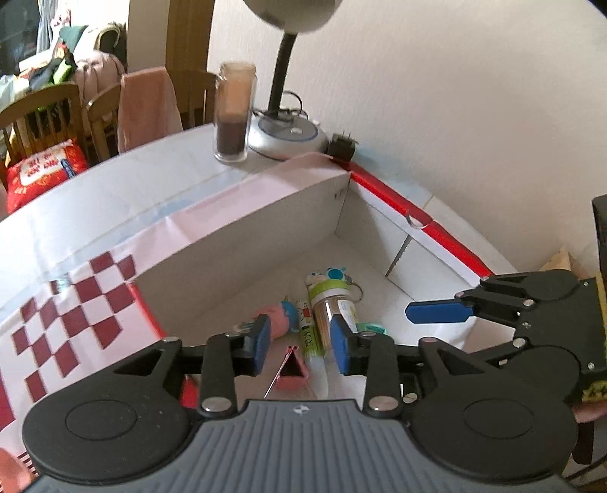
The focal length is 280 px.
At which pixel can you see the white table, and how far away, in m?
(113,182), 0.395 m

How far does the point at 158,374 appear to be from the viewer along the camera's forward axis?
6.9 centimetres

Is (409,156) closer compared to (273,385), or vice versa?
(273,385)

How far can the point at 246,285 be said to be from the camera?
32.2 cm

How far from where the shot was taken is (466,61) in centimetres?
40.2

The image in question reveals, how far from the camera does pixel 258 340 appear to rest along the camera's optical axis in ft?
0.331

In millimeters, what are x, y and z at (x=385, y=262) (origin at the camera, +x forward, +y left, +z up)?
(360, -111, -13)

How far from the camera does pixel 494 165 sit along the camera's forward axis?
1.583 feet

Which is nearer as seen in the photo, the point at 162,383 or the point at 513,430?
the point at 513,430

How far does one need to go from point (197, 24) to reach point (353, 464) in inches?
90.01

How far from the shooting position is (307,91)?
27.26 inches

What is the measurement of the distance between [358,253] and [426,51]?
465 millimetres

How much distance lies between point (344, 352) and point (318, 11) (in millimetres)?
367

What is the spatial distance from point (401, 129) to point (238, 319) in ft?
1.799

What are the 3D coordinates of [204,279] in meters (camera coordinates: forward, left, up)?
(0.259, 0.091, -0.025)

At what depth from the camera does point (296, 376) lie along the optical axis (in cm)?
22.1

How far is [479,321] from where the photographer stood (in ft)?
1.219
